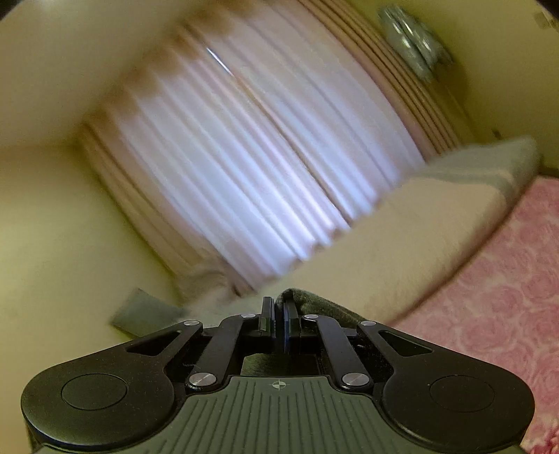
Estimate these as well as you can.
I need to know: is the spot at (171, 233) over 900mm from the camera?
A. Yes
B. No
A. Yes
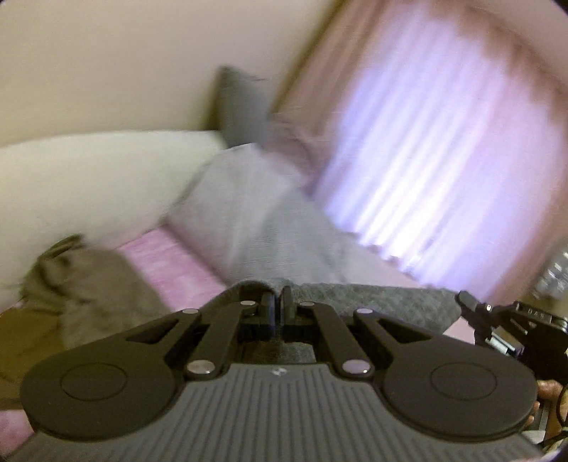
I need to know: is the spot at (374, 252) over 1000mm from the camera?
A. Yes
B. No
A. Yes
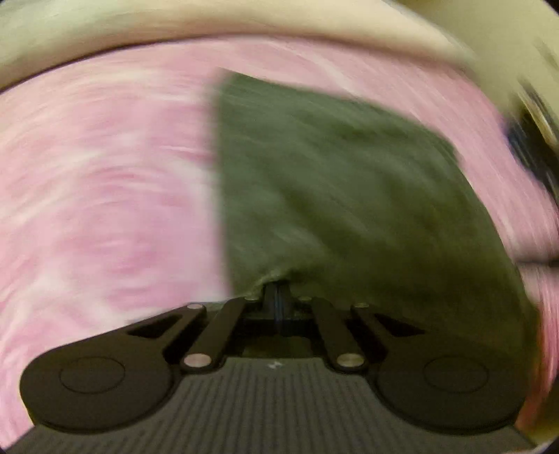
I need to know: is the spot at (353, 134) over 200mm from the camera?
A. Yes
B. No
A. Yes
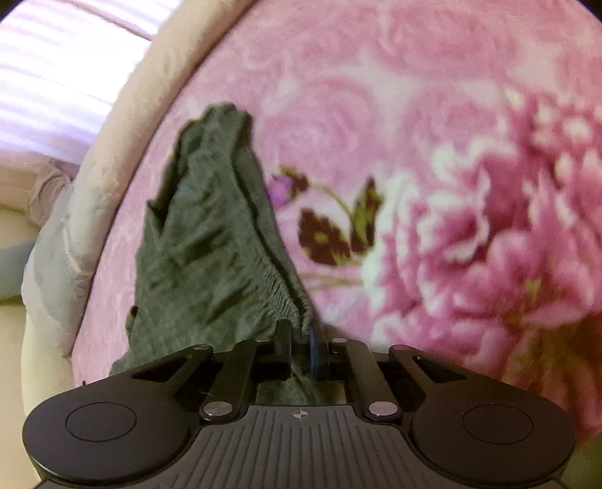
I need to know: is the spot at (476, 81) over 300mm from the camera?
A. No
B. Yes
A. No
